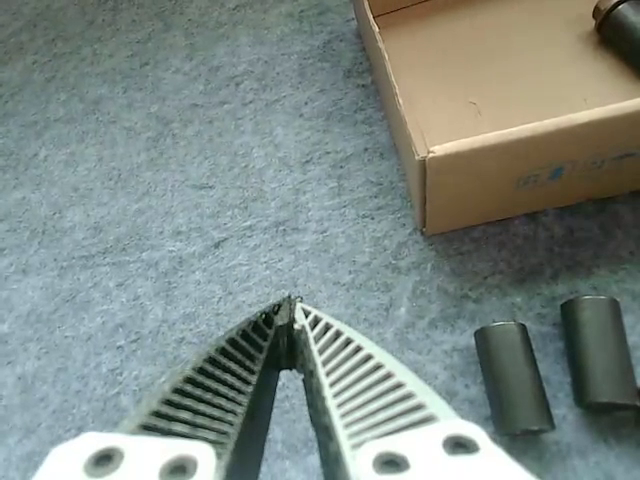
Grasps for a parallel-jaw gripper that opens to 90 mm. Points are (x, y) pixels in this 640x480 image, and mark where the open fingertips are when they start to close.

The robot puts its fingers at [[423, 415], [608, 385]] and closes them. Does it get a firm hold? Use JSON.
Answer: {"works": false, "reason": "blocked"}

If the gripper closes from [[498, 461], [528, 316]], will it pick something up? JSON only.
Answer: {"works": true}

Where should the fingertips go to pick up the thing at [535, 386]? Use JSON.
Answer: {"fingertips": [[479, 313], [546, 463]]}

